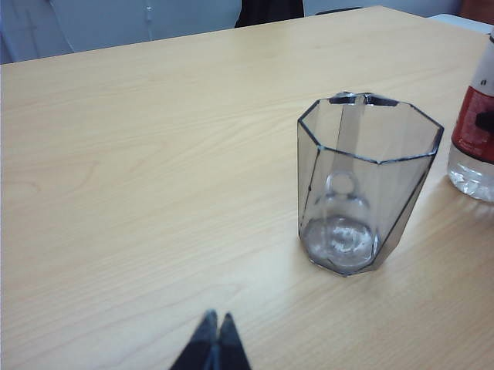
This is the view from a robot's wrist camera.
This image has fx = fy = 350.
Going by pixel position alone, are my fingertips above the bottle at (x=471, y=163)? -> No.
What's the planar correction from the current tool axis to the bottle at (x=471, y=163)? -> You'd move 7.5in right and 1.9in down.
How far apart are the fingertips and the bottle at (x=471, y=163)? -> It measures 11.2in.
